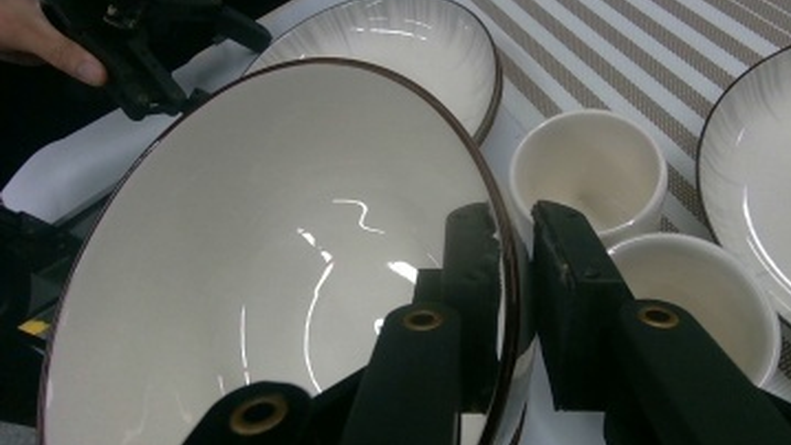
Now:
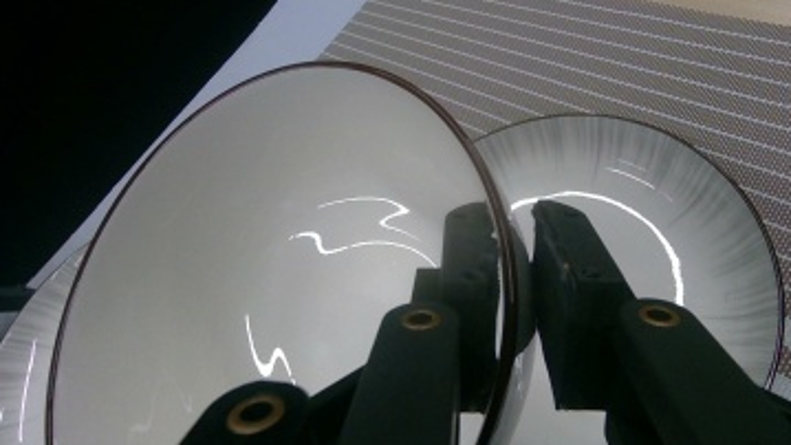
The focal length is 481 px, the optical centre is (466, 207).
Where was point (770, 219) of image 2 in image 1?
out of view
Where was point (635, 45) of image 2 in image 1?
out of view
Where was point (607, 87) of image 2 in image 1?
out of view
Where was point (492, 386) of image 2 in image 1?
on the gripper
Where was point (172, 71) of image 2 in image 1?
out of view
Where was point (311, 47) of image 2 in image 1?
out of view
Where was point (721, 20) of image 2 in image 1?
out of view
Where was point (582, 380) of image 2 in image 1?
on the gripper
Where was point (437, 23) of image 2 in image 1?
out of view
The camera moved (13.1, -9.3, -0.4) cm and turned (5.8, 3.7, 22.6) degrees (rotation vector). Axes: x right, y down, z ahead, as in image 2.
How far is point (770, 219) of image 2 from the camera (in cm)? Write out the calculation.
Same point in image 1: out of view, so can't triangulate
Depth by eye ≈ 21.9 cm
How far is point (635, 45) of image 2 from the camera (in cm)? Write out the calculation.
Same point in image 1: out of view, so can't triangulate
Depth by eye ≈ 29.4 cm
